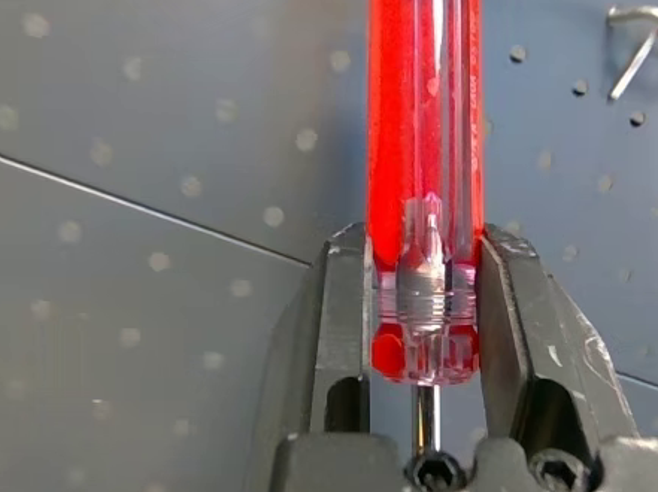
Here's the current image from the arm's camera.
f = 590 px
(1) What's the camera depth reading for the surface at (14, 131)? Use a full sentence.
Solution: Seen from the camera, the surface at (14, 131) lies at a depth of 15.8 cm.
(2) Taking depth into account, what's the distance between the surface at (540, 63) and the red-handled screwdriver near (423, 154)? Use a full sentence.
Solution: The straight-line distance between the surface at (540, 63) and the red-handled screwdriver near (423, 154) is 8.9 cm.
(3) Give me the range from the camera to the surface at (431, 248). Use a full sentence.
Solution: The camera's distance to the surface at (431, 248) comes out to 11.4 cm.
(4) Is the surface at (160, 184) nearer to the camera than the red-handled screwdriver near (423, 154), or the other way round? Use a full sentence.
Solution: Between the red-handled screwdriver near (423, 154) and the surface at (160, 184), the one that comes first in depth is the red-handled screwdriver near (423, 154).
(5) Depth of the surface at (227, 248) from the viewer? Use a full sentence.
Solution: The depth of the surface at (227, 248) is 17.6 cm.
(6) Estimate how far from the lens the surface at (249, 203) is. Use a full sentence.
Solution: The estimated depth of the surface at (249, 203) from the camera is 17.3 cm.
